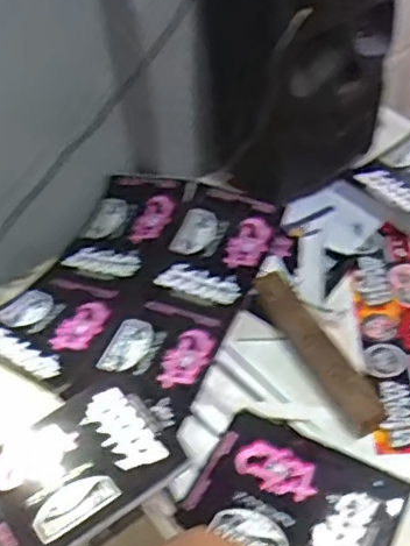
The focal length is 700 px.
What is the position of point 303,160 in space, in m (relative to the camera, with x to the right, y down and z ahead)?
(0.137, -0.156, 0.987)

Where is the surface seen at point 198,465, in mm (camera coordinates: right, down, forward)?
(-8, 216, 777)

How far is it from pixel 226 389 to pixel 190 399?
5.2 centimetres

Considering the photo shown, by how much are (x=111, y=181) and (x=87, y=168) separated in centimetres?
4.0

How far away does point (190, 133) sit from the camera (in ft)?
3.474

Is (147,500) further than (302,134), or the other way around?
(302,134)

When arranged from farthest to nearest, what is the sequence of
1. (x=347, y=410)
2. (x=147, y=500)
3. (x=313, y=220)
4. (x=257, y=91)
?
1. (x=313, y=220)
2. (x=257, y=91)
3. (x=347, y=410)
4. (x=147, y=500)

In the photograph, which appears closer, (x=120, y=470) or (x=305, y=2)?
(x=120, y=470)

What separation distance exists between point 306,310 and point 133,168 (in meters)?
0.392

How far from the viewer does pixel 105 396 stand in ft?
2.585

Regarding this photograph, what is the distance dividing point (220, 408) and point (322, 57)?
45.3 centimetres

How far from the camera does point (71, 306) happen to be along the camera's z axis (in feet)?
3.120

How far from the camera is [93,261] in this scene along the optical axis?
101.8 cm

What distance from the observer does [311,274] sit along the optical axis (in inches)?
38.81

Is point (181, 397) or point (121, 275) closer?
point (181, 397)

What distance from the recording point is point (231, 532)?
0.725 metres

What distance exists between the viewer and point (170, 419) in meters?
0.810

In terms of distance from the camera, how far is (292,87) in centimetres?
91.1

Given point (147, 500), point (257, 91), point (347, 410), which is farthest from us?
point (257, 91)

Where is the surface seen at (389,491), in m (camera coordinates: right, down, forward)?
(0.200, 0.238, 0.738)

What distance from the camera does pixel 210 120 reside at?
3.404 ft

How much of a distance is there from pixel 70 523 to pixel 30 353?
226mm

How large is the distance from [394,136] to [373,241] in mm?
291
